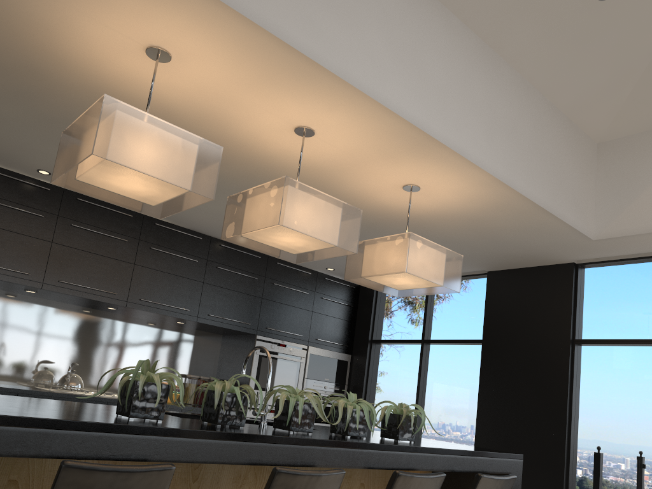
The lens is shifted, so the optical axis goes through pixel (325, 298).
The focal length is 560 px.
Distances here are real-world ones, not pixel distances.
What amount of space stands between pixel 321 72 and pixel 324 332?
4216 mm

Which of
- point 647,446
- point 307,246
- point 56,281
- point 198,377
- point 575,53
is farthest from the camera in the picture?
point 198,377

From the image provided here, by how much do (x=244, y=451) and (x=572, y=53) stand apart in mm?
3257

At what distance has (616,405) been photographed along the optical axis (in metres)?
4.59

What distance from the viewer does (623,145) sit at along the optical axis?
438 cm

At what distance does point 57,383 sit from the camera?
4897mm

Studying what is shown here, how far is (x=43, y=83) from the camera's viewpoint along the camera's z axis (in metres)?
3.08

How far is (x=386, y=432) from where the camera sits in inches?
126

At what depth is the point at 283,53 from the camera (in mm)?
2535

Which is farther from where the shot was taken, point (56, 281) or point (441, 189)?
point (56, 281)

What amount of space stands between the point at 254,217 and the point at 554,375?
10.8 ft

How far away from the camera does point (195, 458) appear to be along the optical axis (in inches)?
80.5

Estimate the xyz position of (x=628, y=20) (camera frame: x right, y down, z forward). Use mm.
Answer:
(1844, -1699, 3431)

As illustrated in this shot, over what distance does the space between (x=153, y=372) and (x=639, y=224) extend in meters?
3.67

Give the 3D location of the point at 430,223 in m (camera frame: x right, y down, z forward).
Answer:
(0.84, -0.60, 4.49)

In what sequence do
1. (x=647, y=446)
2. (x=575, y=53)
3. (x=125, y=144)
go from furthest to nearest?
(x=647, y=446) > (x=575, y=53) > (x=125, y=144)

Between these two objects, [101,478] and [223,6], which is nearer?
[101,478]

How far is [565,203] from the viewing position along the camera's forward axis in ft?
13.5

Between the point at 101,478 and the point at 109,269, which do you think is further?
the point at 109,269

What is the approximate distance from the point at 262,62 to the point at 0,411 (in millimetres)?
1840

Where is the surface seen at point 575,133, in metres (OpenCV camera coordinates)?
(1.90, -1.26, 4.29)

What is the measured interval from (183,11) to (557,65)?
101 inches

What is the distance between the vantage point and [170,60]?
8.81 feet
